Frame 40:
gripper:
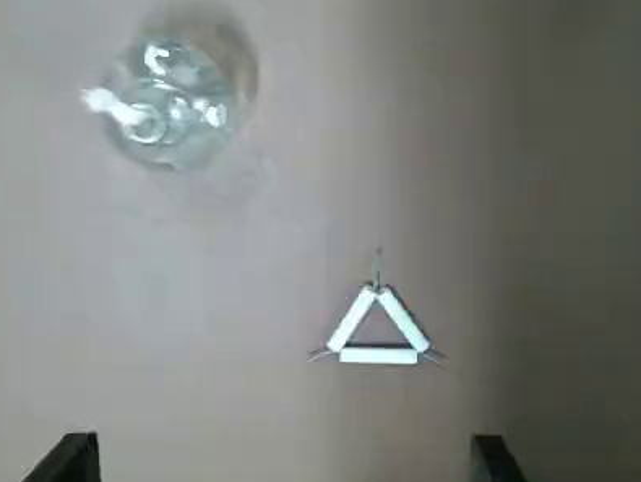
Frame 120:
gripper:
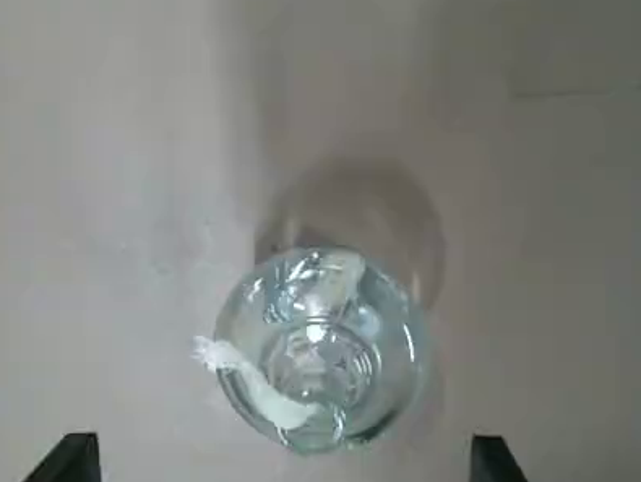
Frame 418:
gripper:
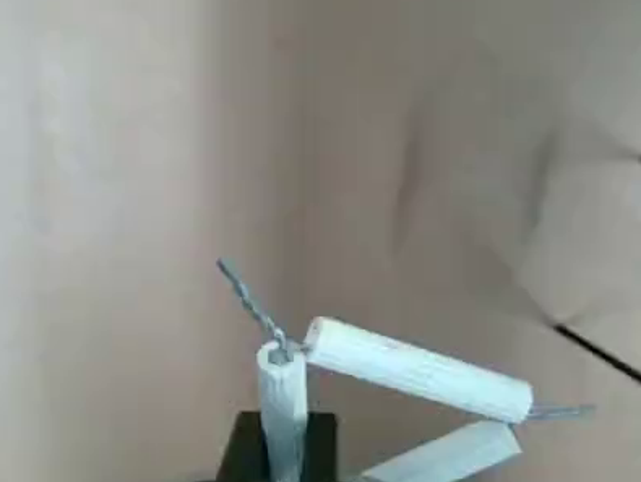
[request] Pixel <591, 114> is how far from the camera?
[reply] 34.6 centimetres.
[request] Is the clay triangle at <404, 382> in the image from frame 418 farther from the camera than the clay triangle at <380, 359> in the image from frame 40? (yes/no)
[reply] No.
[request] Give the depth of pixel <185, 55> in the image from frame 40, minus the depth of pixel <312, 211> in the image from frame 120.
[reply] 12.0 centimetres.
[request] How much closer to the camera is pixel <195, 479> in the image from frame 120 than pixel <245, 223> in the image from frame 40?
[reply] 13.6 centimetres.
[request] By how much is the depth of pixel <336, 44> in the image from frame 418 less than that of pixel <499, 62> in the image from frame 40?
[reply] 7.1 centimetres.
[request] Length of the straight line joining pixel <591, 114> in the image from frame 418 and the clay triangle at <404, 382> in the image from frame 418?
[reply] 26.1 centimetres.
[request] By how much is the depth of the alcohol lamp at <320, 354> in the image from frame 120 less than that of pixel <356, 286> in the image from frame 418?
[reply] 16.7 centimetres.
